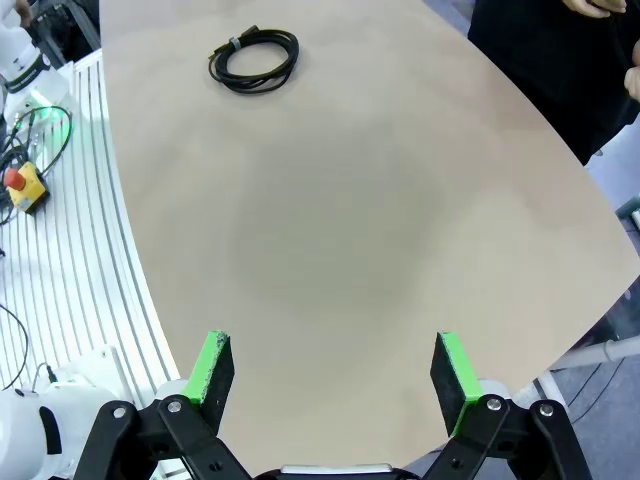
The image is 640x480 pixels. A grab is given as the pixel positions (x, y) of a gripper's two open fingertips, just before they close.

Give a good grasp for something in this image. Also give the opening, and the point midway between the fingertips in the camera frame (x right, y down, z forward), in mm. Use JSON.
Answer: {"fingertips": [[210, 72], [233, 65]], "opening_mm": 37, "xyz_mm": [-151, -278, 496]}

